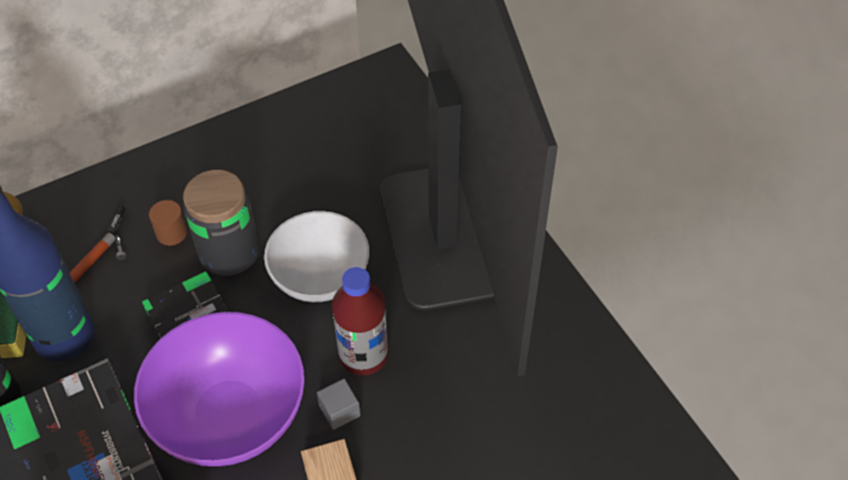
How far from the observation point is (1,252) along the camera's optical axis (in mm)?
1156

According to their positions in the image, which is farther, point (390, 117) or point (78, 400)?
point (390, 117)

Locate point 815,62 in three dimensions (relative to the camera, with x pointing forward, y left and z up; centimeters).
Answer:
(271.5, -98.0, 44.4)

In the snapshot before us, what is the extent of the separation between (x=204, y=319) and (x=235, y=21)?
23.40 inches

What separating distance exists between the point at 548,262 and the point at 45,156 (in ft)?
2.692

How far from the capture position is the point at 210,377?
1.302 metres

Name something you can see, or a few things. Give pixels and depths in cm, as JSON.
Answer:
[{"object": "bowl", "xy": [315, 254], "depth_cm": 140.8}, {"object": "cylinder", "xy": [168, 222], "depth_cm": 139.0}]

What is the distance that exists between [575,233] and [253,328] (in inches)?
49.29

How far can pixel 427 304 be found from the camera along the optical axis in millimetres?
1356

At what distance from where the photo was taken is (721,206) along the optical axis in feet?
8.051

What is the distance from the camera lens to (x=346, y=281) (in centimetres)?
118.9

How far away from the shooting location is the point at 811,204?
2456 mm

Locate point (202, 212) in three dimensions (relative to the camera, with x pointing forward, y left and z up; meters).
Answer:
(1.294, 0.264, 0.033)

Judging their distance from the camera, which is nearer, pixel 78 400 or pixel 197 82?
pixel 78 400

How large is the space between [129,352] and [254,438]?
0.203 metres

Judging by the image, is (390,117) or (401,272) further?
(390,117)

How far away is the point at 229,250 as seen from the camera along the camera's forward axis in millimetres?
1345

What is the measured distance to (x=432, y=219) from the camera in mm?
1402
